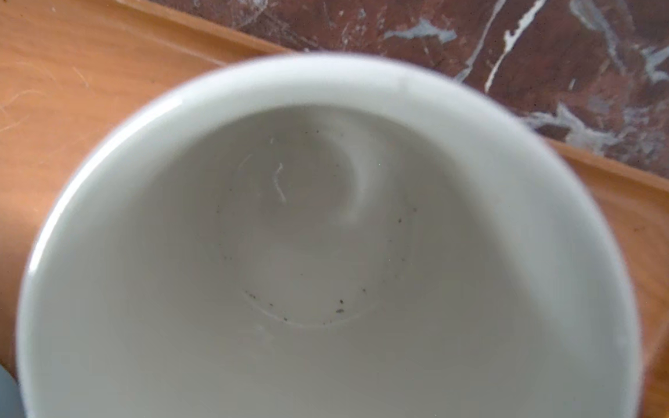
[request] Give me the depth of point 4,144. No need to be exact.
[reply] Around 13 cm.
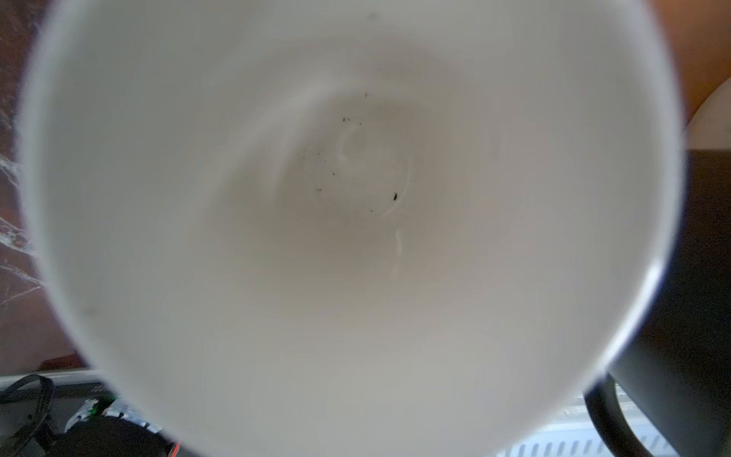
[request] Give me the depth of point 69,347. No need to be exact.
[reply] Around 17 cm.
